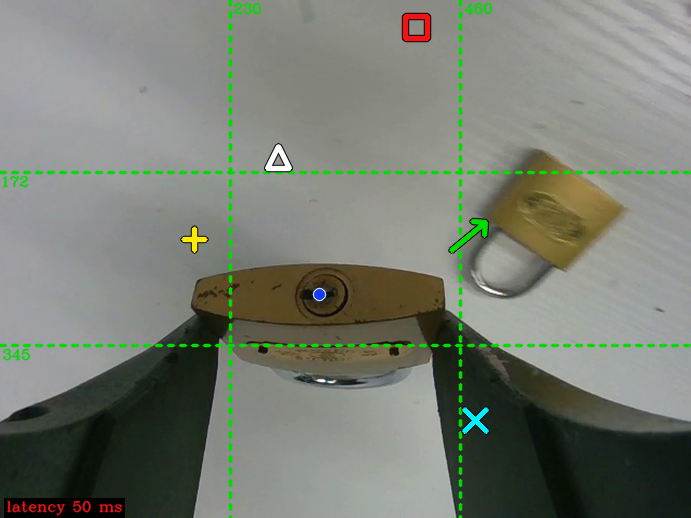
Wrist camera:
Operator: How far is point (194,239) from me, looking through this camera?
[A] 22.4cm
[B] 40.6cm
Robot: [A]
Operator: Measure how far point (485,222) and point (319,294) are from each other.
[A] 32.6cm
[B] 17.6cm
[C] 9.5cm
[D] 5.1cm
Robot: [C]
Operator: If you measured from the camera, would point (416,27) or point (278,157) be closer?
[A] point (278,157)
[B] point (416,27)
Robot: [B]
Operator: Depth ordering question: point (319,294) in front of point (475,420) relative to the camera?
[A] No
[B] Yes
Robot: [A]
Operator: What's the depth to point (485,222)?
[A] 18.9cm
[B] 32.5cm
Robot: [A]
